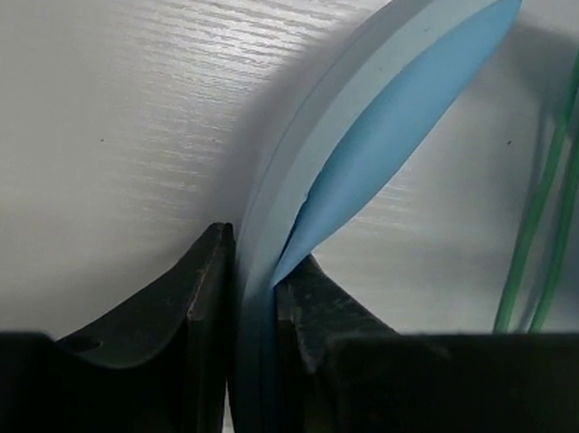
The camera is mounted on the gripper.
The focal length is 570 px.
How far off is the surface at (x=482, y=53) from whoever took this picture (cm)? The scene depth at the surface at (x=482, y=53) is 10.6 centimetres.
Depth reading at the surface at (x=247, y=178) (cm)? The surface at (x=247, y=178) lies at roughly 15.0 centimetres from the camera.
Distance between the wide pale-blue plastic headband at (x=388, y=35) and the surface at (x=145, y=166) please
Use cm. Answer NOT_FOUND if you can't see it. The straight-line distance between the wide pale-blue plastic headband at (x=388, y=35) and the surface at (x=145, y=166) is 7.1 centimetres.
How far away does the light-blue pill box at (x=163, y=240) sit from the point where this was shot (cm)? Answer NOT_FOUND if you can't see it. NOT_FOUND
